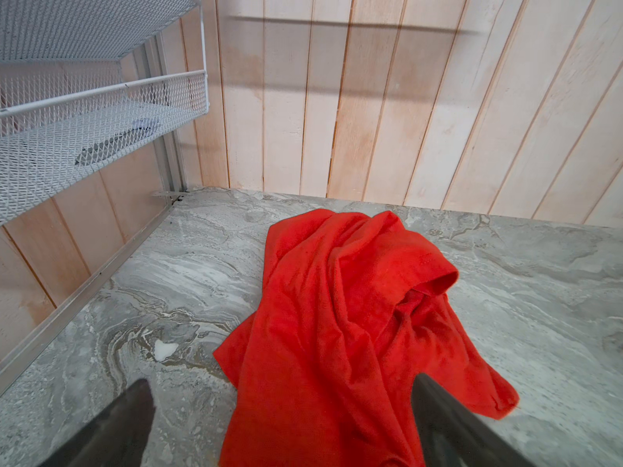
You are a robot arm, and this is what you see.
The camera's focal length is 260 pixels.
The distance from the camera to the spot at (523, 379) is 24 centimetres.
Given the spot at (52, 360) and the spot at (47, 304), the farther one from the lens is the spot at (47, 304).
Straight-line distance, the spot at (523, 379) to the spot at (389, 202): 30 centimetres.
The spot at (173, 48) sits 39 centimetres from the camera.
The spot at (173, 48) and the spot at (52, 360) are 42 centimetres apart.
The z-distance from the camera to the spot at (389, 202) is 49 centimetres.
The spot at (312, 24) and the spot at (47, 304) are 47 centimetres apart.
